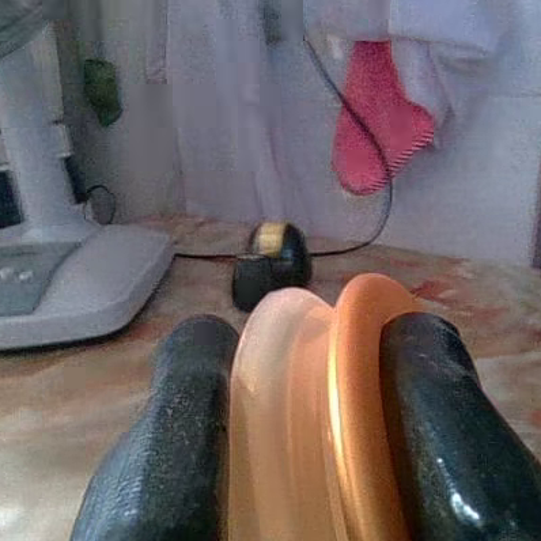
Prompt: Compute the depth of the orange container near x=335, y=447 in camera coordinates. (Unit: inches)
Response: 2.9 inches

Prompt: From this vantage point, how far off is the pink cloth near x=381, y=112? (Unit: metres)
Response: 0.619 metres

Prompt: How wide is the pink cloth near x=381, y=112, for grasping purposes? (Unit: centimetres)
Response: 11.2 centimetres

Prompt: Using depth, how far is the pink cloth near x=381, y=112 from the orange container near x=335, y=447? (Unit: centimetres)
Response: 61.5 centimetres

